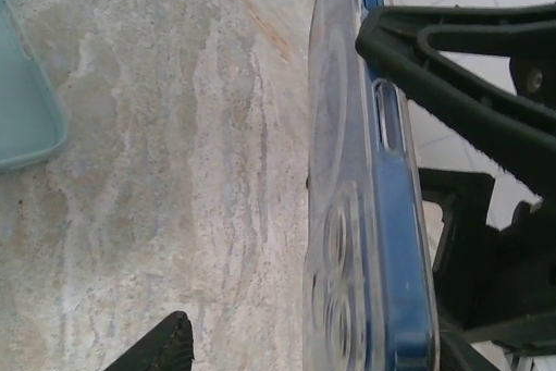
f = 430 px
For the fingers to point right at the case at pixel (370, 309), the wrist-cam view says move up.
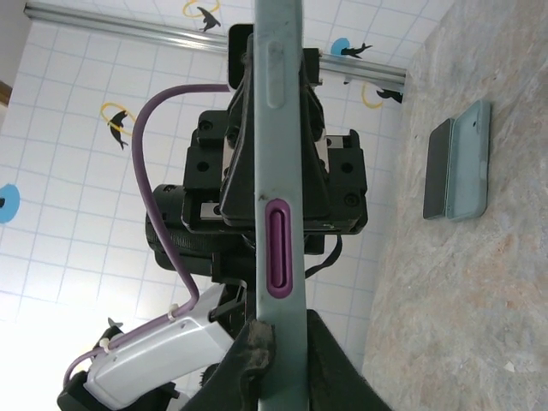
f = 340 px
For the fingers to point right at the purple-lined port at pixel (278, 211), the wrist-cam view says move up.
